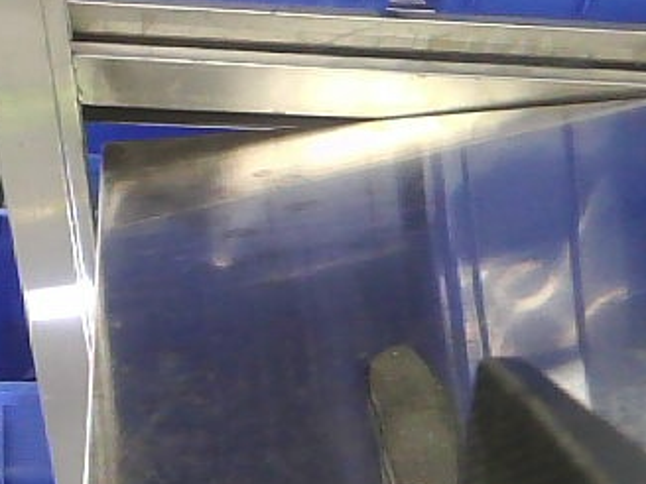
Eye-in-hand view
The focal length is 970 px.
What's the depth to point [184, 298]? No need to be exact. About 55 centimeters from the camera.
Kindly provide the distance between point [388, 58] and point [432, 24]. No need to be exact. I'd say 4 centimeters.
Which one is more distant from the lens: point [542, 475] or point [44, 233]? The farther one is point [44, 233].
